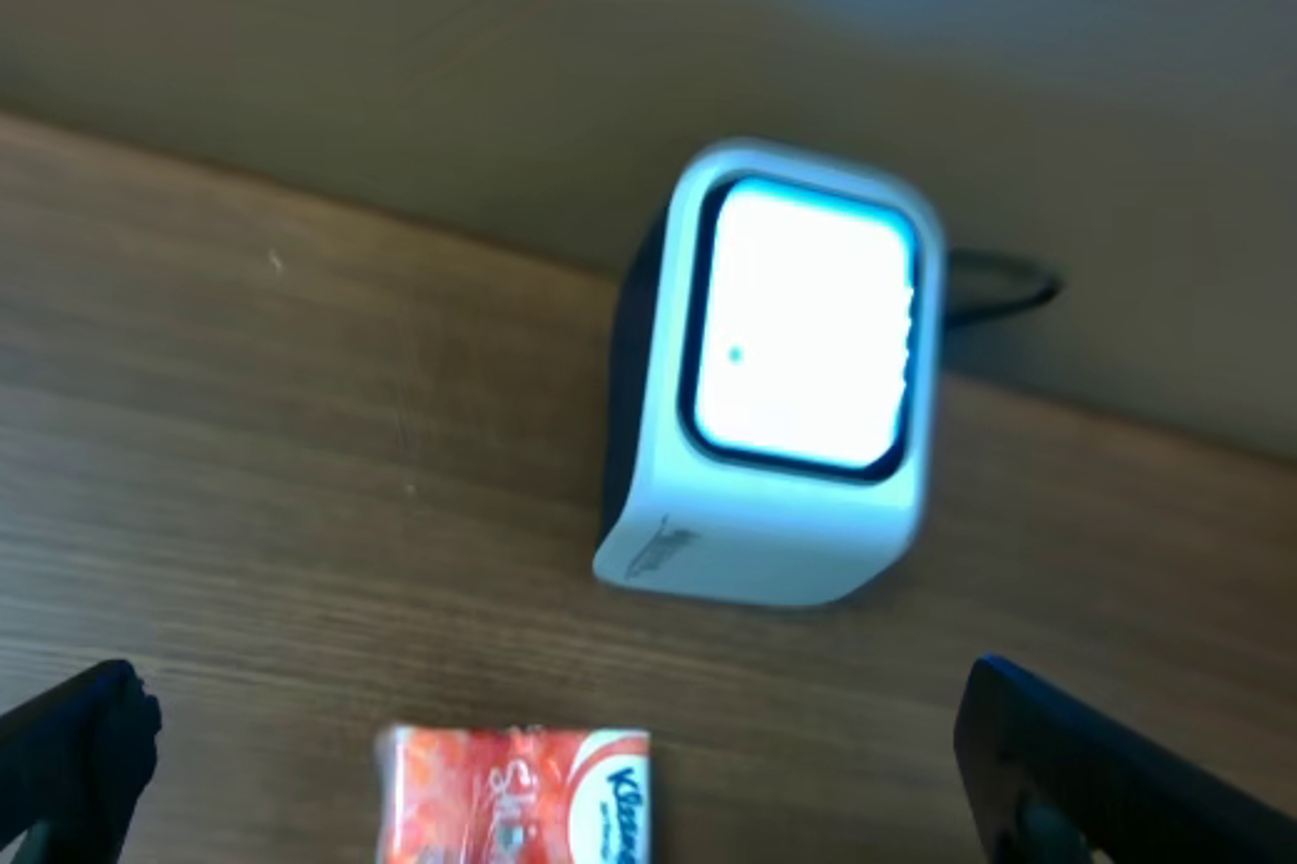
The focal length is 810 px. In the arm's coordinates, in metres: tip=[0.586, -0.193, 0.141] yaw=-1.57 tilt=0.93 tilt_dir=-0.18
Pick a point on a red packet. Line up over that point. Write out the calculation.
Red packet: pixel (501, 798)
Going straight down, the gripper lands at: (418, 764)
Offset right in the picture ≈ 0.024 m
Offset up in the picture ≈ -0.008 m
Picture right, in the arm's axes = (cos(yaw), sin(yaw)) = (cos(-1.57), sin(-1.57)) = (0.001, -1.000)
Picture up, in the arm's axes = (-sin(yaw), cos(yaw)) = (1.000, 0.001)
Move = offset right * picture right + offset up * picture up = 0.024 * (0.001, -1.000) + (-0.008) * (1.000, 0.001) = (-0.008, -0.024) m
Goal = tip + move = (0.586, -0.193) + (-0.008, -0.024) = (0.578, -0.217) m
Length of the move = sqrt((-0.008)^2 + (-0.024)^2) = 0.025 m
Lined up before the move (within 0.02 m)? 0.025 >= 0.02, so no
